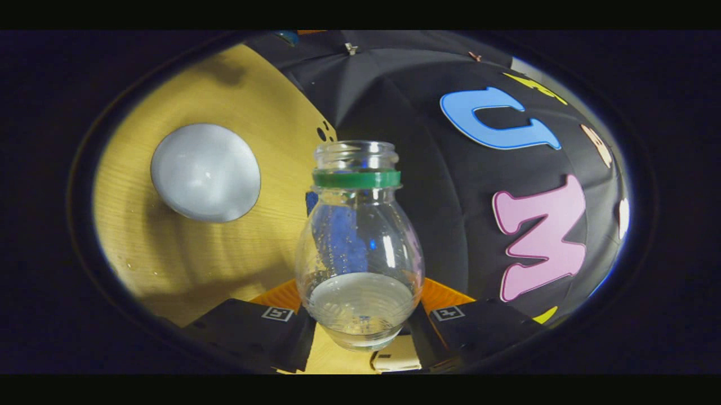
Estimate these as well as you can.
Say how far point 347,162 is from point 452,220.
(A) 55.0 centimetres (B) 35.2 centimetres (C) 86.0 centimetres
(B)
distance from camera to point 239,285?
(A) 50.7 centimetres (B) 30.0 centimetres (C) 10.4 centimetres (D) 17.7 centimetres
(C)
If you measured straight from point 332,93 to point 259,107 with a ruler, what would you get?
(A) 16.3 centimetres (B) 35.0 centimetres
(B)
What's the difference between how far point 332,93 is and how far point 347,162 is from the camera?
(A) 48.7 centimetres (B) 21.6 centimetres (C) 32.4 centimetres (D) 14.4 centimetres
(C)
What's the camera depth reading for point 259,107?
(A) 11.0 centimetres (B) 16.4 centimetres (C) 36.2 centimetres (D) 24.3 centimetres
(B)
